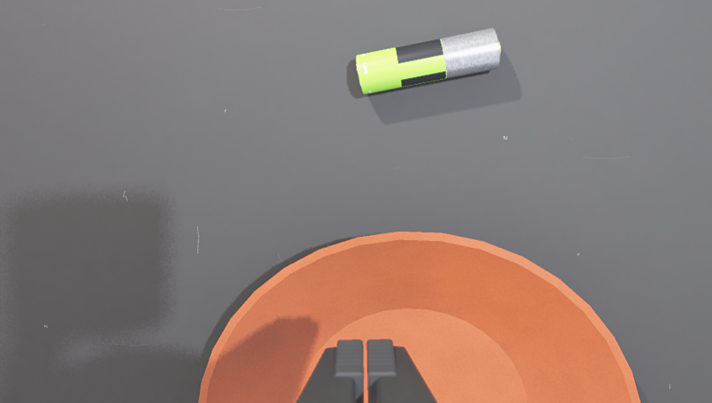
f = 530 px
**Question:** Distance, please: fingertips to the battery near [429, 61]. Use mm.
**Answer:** 106 mm

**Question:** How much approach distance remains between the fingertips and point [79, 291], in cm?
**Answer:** 9.6 cm

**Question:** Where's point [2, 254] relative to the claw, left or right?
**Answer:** left

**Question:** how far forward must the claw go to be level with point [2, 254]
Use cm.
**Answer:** 10.0 cm

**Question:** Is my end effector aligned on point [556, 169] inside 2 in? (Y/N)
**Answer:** N

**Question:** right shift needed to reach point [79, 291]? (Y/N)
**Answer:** N

